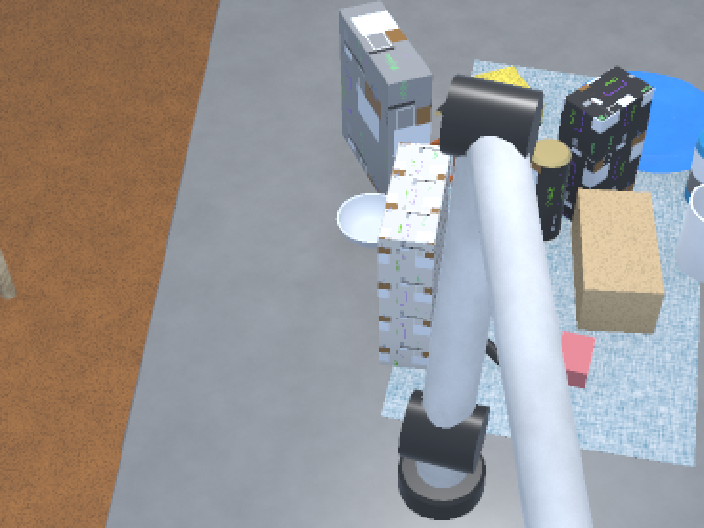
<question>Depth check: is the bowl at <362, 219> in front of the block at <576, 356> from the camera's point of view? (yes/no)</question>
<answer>No</answer>
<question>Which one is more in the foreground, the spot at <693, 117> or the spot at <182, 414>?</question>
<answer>The spot at <182, 414></answer>
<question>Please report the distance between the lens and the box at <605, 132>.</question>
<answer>1.34 meters</answer>
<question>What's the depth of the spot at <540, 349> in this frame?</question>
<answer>0.88 meters</answer>
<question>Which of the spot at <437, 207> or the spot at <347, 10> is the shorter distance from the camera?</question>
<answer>The spot at <437, 207></answer>
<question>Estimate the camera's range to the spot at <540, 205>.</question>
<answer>1.38 meters</answer>
